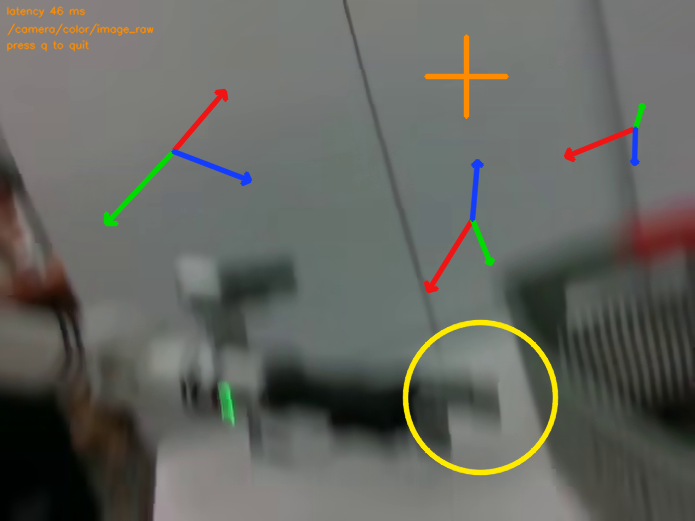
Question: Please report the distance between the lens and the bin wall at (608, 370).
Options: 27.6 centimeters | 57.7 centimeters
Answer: 57.7 centimeters

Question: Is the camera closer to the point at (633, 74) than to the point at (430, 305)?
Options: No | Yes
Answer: Yes

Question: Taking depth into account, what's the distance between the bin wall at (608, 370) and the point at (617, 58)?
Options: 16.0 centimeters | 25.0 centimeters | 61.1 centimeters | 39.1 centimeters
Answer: 39.1 centimeters

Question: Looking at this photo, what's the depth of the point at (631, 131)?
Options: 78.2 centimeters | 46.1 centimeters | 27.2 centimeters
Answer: 78.2 centimeters

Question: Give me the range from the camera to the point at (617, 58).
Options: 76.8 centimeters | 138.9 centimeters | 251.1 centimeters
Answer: 76.8 centimeters

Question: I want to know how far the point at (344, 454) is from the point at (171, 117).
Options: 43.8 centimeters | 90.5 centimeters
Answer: 43.8 centimeters

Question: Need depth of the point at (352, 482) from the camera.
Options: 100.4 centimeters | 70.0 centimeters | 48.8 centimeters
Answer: 70.0 centimeters

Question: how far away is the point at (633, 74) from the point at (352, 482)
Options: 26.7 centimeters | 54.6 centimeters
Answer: 54.6 centimeters

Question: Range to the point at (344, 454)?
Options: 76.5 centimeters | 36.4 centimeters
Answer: 76.5 centimeters

